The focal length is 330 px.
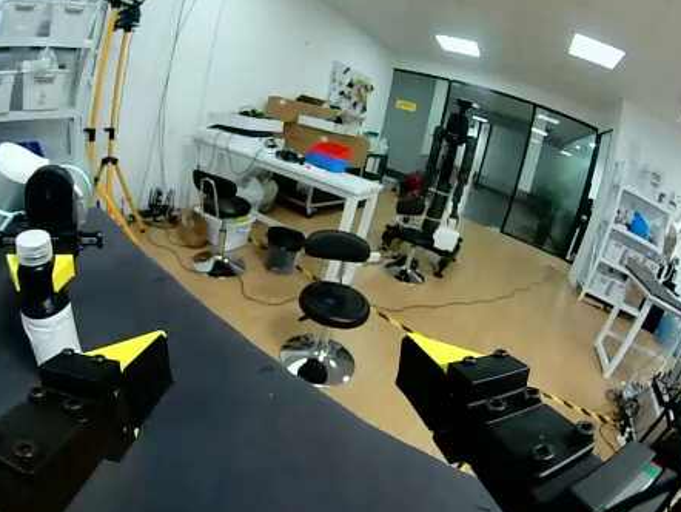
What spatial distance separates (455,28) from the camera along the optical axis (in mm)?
2905

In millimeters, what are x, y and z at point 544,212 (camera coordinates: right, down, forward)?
(3205, -598, 4292)

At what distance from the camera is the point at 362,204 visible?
12.623 feet

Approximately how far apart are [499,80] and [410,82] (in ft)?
4.863

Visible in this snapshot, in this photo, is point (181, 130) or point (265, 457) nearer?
point (265, 457)

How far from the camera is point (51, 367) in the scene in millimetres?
57

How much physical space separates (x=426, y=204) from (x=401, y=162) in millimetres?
2403

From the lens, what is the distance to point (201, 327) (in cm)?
49.4

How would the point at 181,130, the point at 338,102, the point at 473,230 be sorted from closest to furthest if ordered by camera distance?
the point at 181,130 < the point at 338,102 < the point at 473,230

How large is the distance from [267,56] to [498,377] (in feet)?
10.746

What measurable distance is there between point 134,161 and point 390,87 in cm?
422.4

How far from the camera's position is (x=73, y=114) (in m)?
1.234

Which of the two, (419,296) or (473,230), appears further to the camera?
(473,230)

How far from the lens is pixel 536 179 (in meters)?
4.227

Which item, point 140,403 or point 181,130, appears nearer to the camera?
point 140,403

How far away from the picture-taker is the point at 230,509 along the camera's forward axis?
251 mm

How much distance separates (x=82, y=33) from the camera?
1022mm

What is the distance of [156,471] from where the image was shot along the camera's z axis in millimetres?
258

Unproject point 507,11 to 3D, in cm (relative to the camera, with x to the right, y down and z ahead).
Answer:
(170.6, -219.5, 210.6)

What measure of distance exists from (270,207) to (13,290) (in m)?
2.791

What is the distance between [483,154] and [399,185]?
1.447 meters

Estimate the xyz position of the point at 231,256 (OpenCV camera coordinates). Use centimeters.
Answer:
(-74.9, 1.0, 216.2)

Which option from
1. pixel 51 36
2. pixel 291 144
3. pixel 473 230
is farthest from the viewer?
pixel 473 230
